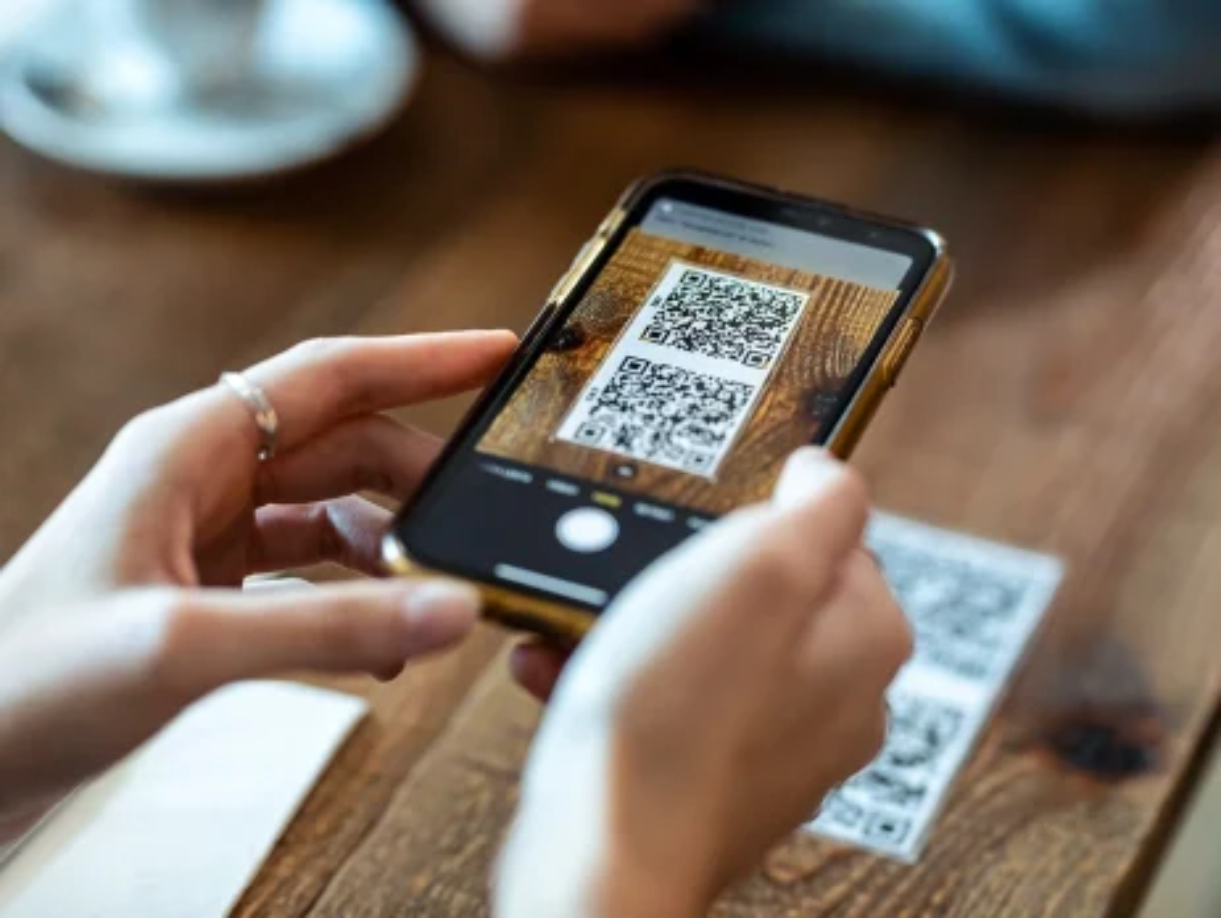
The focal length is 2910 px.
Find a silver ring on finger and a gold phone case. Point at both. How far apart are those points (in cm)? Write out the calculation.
Silver ring on finger: pixel (257, 410), depth ≈ 64.7 cm
Gold phone case: pixel (837, 441), depth ≈ 63.7 cm
Difference in the image plane ≈ 12.9 cm
Depth difference = 64.7 - 63.7 = 1.0 cm
Distance = sqrt(difference in the image plane^2 + depth difference^2) = sqrt(12.9^2 + 1.0^2) = 12.9 cm
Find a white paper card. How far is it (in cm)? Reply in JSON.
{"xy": [940, 676], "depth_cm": 73.9}
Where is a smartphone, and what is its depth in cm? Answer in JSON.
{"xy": [668, 389], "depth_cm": 65.7}
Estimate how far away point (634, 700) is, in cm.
55.8
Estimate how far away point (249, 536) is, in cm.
67.4
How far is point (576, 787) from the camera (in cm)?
55.7
